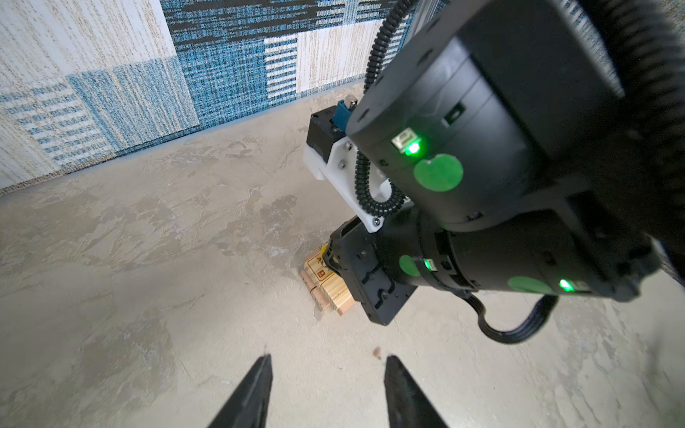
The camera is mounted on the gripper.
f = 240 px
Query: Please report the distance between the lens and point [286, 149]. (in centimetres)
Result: 42.5 cm
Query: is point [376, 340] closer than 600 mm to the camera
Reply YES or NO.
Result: YES
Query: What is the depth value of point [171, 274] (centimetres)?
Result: 28.6 cm
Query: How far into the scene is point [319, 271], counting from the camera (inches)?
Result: 10.7 in
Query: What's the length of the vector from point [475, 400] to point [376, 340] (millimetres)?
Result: 123 mm
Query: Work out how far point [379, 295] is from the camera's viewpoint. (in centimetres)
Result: 16.8 cm
